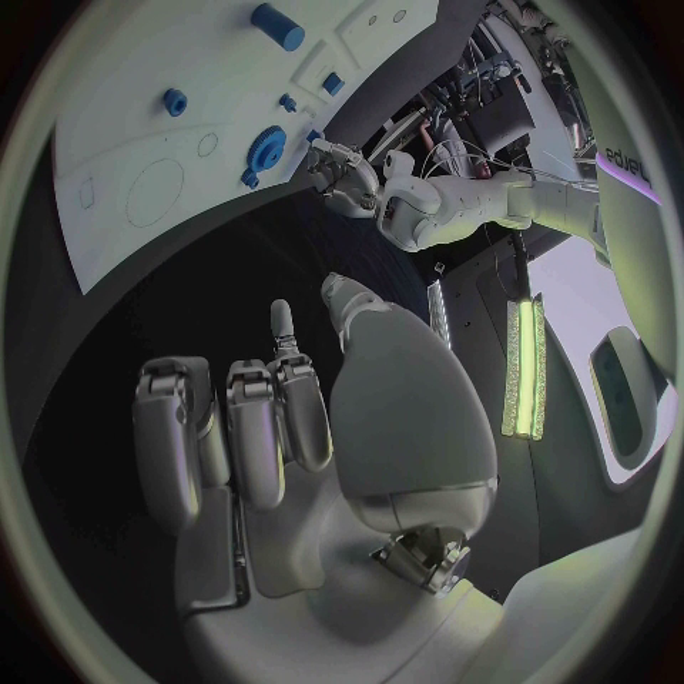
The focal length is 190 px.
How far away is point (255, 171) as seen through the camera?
219 mm

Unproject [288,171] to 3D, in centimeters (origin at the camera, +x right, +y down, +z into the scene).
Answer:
(-10.0, -28.1, 33.0)

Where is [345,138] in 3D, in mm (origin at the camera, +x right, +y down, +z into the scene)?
(23, -438, 408)

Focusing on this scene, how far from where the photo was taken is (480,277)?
73.76 inches

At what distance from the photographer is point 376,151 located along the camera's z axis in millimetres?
1318

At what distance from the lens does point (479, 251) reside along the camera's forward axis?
2011 mm

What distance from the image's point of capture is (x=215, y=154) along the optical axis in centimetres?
14.8

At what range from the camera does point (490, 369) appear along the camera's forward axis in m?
1.369

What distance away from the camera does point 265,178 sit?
286mm

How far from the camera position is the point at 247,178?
22.3cm

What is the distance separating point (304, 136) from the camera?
0.854 ft
